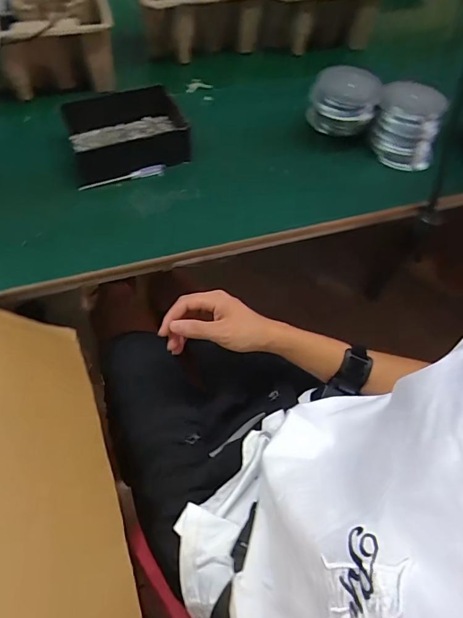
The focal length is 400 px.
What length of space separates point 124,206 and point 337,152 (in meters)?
0.34

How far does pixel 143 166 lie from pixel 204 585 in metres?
0.53

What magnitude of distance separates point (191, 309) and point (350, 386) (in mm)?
217

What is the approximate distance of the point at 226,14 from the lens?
730mm

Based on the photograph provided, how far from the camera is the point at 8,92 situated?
2.080 ft

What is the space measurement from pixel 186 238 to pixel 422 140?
0.39 metres

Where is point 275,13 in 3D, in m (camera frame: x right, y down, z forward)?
(0.082, -0.547, 0.741)

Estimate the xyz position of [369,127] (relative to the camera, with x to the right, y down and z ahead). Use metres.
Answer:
(0.212, -0.278, 0.614)

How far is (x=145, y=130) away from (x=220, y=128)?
120 mm

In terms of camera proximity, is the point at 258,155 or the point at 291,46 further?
the point at 291,46

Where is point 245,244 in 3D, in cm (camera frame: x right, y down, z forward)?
(1.9, -8.7, 53.7)

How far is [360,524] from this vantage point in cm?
20.6

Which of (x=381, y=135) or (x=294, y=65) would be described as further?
(x=294, y=65)

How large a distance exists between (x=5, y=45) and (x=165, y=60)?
0.30 metres

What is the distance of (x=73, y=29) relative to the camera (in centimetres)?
59.5

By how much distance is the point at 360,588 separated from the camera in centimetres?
17.9

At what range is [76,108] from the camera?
583 mm

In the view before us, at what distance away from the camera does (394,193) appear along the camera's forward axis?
63.9 cm

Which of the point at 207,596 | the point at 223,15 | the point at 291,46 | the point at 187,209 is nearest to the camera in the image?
the point at 207,596

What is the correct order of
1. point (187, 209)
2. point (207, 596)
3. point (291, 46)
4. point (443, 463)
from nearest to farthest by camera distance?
point (443, 463) < point (207, 596) < point (187, 209) < point (291, 46)

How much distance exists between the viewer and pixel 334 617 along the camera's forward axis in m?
0.20

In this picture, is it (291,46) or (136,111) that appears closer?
(136,111)

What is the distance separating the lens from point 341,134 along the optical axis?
2.066 ft
